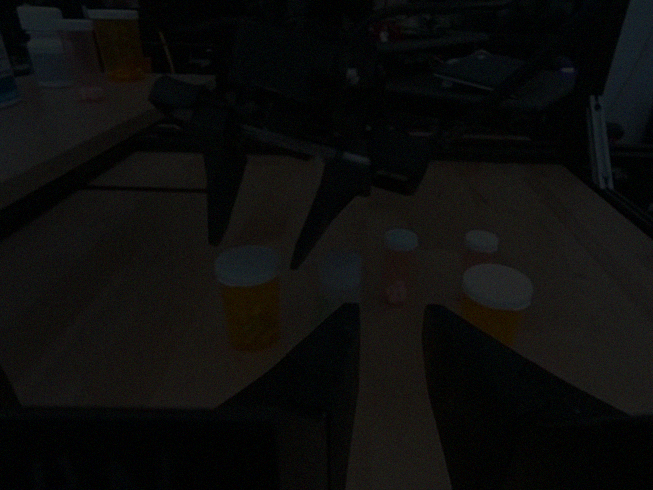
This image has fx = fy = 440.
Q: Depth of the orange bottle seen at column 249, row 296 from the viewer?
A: 294 millimetres
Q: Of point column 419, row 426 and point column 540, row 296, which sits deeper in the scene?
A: point column 540, row 296
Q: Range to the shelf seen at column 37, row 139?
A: 277 millimetres
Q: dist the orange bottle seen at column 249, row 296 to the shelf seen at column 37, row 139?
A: 160 millimetres
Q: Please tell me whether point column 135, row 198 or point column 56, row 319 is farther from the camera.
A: point column 135, row 198
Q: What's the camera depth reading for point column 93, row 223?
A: 490 millimetres
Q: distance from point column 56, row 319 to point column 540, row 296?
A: 397 millimetres
